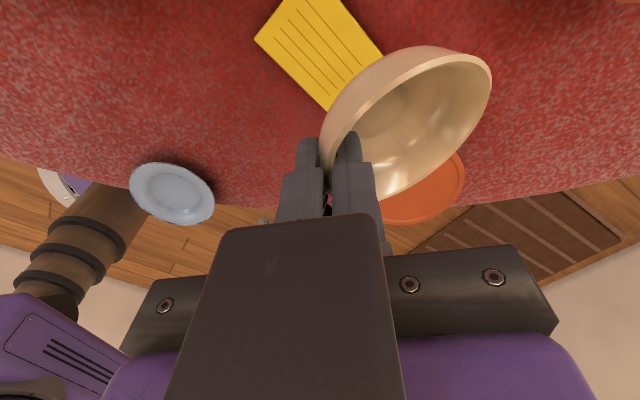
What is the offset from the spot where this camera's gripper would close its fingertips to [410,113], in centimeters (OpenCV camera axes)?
(4.5, -2.6, 1.0)

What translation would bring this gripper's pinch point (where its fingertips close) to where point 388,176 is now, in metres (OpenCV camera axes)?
(0.036, 0.008, 0.025)

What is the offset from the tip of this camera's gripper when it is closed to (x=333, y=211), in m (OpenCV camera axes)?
(-0.001, 0.027, -0.050)

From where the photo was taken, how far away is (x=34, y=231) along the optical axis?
5.124 feet

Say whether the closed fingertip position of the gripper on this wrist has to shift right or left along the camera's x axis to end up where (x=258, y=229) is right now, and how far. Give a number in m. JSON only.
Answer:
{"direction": "left", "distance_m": 0.018}

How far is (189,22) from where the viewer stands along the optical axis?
247 mm

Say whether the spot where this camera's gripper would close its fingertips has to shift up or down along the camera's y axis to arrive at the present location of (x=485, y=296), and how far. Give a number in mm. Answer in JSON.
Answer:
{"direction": "down", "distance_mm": 43}

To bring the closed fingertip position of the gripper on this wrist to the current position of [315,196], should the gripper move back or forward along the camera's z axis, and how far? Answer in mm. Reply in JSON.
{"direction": "back", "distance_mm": 43}

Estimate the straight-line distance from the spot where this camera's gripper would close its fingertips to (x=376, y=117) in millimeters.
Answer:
33

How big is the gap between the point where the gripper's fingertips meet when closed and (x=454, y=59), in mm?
70

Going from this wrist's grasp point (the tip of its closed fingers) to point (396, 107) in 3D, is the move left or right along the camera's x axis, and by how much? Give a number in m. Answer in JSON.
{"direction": "right", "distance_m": 0.035}

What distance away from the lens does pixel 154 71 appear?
27.4 centimetres

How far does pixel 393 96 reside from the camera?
15.2 centimetres

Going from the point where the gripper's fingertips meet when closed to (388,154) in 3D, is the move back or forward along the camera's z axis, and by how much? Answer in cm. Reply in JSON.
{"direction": "forward", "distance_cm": 2.5}

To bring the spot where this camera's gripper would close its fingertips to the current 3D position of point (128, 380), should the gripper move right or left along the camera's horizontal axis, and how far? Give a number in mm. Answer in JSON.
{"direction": "left", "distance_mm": 46}

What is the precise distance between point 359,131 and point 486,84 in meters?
0.062

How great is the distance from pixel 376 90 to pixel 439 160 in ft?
0.278

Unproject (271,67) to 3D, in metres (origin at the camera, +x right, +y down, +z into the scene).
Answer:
(-0.044, -0.120, 0.269)

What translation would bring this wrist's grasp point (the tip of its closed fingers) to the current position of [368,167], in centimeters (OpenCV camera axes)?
(1.3, 1.0, -3.8)

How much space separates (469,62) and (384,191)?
3.24 inches
